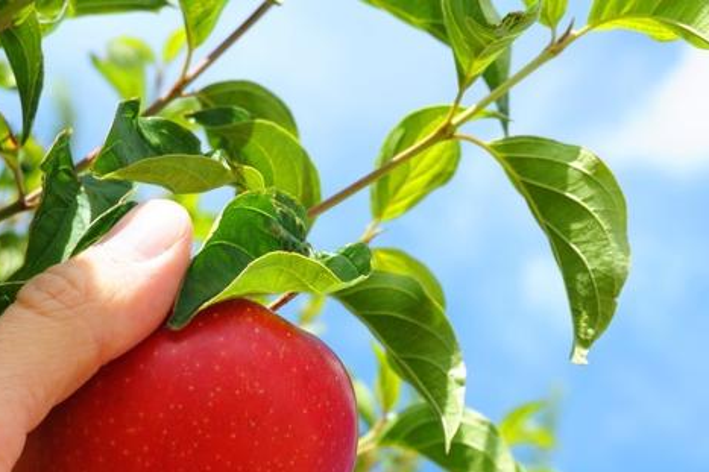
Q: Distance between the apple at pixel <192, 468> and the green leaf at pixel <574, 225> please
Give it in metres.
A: 0.117m
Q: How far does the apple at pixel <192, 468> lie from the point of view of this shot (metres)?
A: 0.400m
